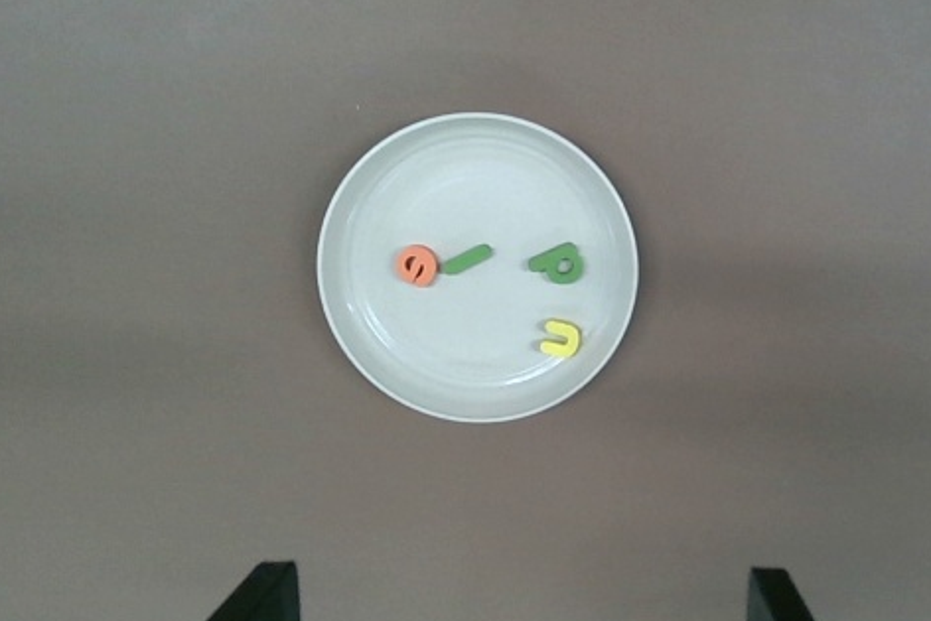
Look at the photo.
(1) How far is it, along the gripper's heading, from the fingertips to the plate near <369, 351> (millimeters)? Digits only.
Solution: 336
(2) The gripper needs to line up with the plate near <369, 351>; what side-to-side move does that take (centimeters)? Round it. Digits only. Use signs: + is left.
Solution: 12
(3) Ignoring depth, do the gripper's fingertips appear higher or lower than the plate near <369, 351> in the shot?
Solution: lower
